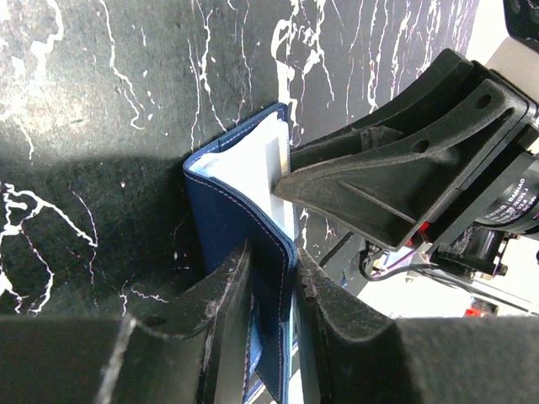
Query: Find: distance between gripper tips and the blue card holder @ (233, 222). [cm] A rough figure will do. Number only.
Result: 2
